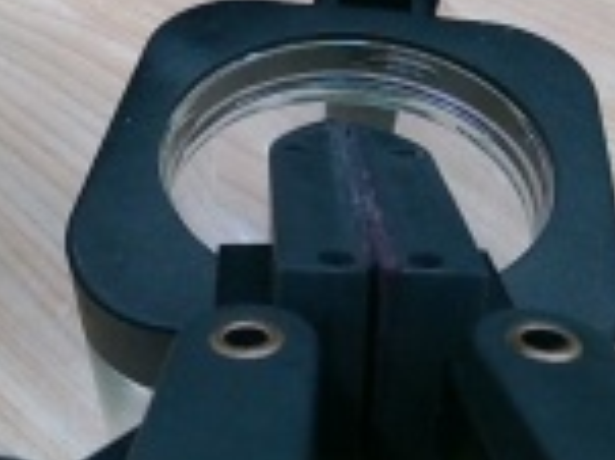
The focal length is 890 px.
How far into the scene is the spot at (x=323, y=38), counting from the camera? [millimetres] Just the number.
133
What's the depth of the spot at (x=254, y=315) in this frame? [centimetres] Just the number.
7.6
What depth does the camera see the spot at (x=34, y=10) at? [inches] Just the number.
11.5
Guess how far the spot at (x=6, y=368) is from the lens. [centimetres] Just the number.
19.6
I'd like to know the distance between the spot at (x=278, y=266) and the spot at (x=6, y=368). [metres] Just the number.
0.136
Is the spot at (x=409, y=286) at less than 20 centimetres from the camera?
Yes
